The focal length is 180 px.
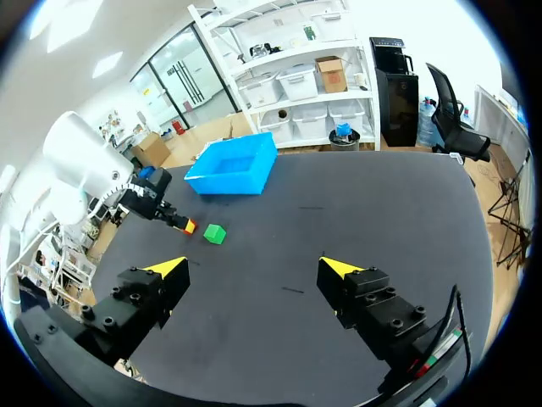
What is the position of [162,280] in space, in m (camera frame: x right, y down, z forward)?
(-0.049, 0.041, 0.072)

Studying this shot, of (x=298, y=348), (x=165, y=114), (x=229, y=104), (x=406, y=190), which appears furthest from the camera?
(x=165, y=114)

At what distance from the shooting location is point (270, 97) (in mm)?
1283

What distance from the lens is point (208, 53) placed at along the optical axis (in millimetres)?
2492

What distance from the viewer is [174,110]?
373.8 cm

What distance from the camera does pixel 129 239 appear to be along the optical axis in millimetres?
515

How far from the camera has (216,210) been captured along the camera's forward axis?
0.44 metres

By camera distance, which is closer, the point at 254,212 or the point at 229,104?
the point at 254,212

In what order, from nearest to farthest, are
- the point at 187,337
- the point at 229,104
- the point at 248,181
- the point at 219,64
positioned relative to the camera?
1. the point at 187,337
2. the point at 248,181
3. the point at 219,64
4. the point at 229,104

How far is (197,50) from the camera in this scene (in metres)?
2.45

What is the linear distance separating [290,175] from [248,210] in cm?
13.2

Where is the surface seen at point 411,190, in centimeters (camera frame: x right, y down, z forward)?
(29.8, -1.5, 26.3)

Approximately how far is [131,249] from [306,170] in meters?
0.60

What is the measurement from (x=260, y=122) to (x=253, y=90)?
0.40 m

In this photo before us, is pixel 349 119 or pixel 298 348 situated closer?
pixel 298 348

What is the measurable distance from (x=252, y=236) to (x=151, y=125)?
523.7 cm

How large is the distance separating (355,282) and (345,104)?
166.6 cm

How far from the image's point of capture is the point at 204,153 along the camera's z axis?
1.756 ft

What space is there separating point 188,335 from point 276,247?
0.24 metres

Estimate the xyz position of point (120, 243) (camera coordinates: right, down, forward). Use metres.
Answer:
(-0.549, 0.179, 0.526)

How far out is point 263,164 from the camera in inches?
16.68

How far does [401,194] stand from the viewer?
0.881ft

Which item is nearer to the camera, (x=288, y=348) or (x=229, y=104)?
(x=288, y=348)
